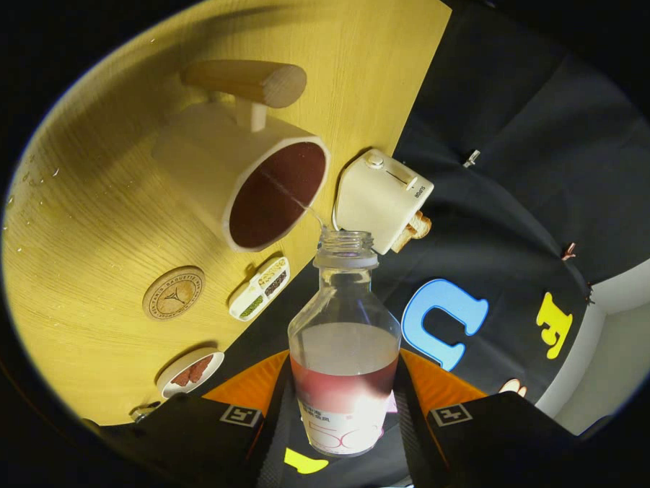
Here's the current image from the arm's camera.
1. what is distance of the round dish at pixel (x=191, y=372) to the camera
Looks like 0.311 metres.
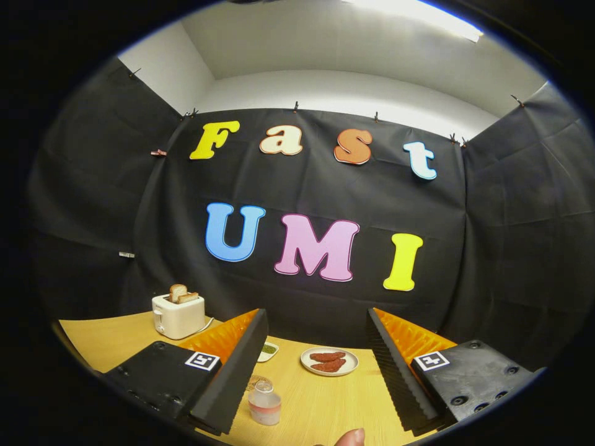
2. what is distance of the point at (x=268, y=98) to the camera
Looks like 1.275 metres.
